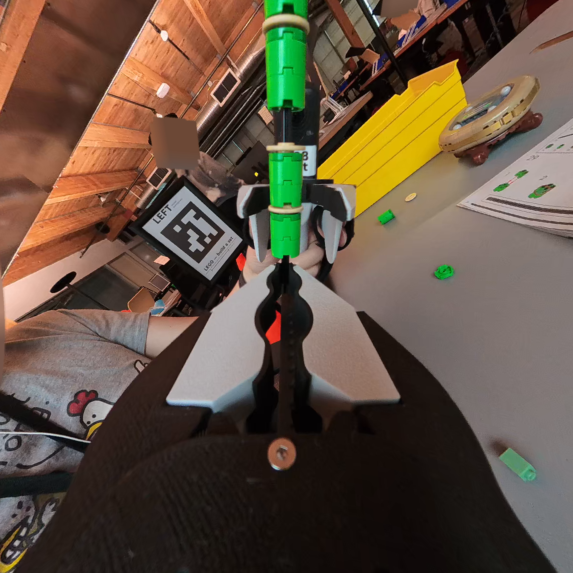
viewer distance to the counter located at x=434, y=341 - 20 centimeters
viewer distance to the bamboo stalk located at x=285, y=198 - 11 centimeters
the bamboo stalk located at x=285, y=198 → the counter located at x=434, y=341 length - 18 centimeters
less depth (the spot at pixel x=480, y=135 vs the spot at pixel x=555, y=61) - The spot at pixel x=480, y=135
